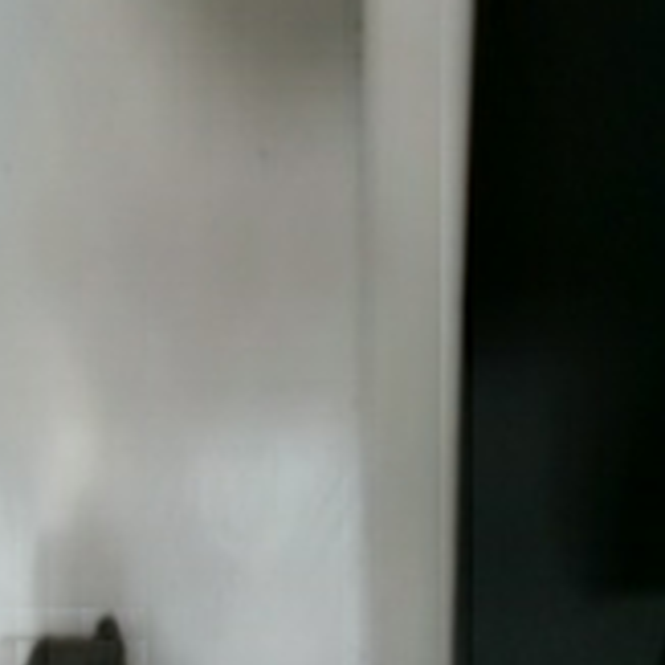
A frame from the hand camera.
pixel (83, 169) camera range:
7.8 centimeters
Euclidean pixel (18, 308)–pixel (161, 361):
1.8 centimeters
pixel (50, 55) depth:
7.6 centimeters
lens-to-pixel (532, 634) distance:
9.4 centimeters
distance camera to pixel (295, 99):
7.7 centimeters
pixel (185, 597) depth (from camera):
9.2 centimeters
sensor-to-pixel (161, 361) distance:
8.4 centimeters
